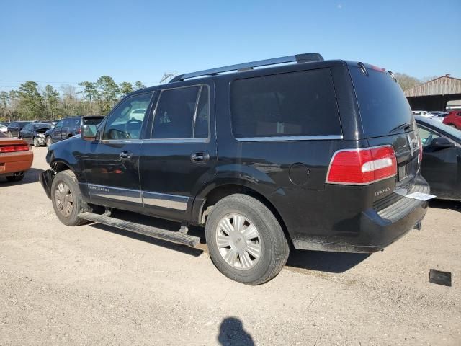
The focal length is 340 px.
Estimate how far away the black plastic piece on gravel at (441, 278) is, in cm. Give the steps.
Endpoints: (428, 275), (451, 280)
Actual size: about 23.1 cm
Size in pixels = sqrt((451 - 428)^2 + (280 - 275)^2) = 24 px
Depth = focal length * actual size / size in pixels = 340 * 23.1 / 24 = 327.3 cm
